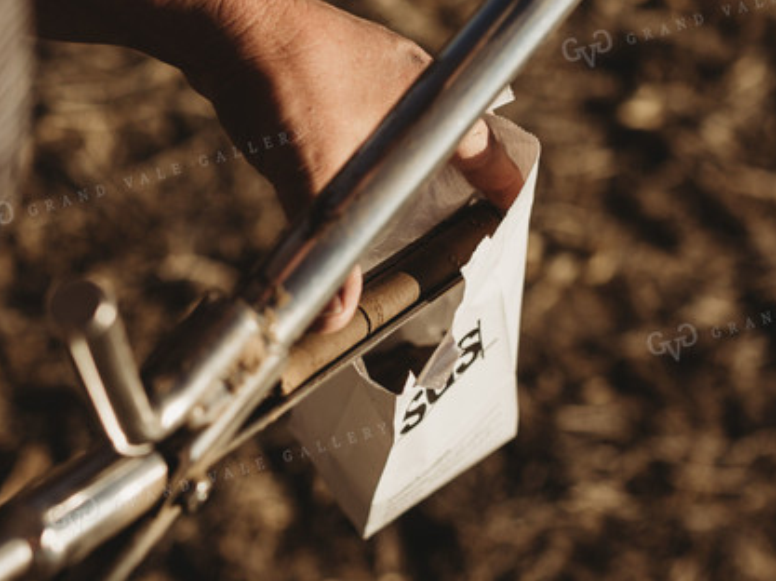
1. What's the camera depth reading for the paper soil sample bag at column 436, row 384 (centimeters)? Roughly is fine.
Its depth is about 67 centimeters.
